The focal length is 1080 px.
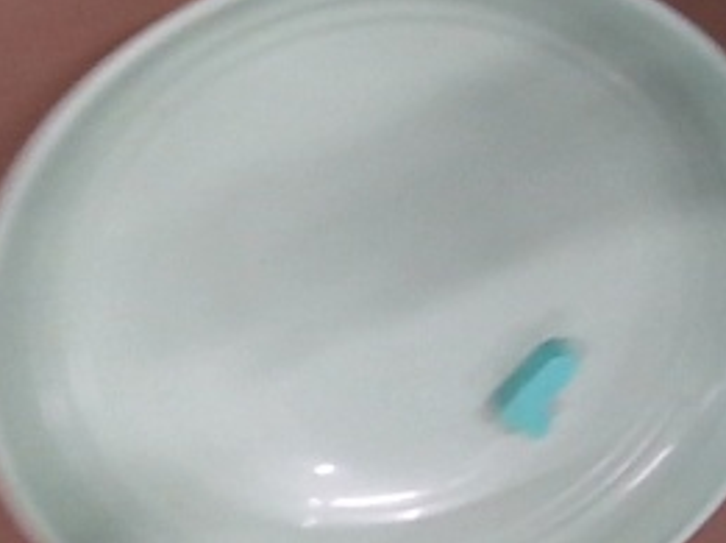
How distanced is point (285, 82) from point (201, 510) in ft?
0.39

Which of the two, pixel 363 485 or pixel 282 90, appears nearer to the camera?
pixel 282 90

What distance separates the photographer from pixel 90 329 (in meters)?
0.26

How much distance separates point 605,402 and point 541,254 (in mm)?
49

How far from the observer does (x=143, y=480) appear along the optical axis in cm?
28.1

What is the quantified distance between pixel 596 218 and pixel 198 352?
103 millimetres

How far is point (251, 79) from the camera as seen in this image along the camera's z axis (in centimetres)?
23.6

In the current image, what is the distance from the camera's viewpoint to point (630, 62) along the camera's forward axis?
23.6 cm

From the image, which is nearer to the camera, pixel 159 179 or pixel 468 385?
pixel 159 179

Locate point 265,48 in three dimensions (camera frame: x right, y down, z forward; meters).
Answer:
(-0.021, -0.047, 0.232)

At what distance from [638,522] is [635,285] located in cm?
6.9

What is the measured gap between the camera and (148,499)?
28.3cm

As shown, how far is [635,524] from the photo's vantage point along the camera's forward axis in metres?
0.29

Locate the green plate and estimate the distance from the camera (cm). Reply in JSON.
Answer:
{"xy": [287, 213], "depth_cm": 25.3}

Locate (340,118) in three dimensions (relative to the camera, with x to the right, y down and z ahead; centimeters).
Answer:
(-0.5, -3.4, 24.4)

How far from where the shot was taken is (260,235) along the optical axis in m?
0.26

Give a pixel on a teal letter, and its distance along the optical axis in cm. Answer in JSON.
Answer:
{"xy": [535, 388], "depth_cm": 27.9}

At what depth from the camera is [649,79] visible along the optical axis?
0.782 ft

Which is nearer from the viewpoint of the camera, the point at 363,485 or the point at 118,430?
the point at 118,430
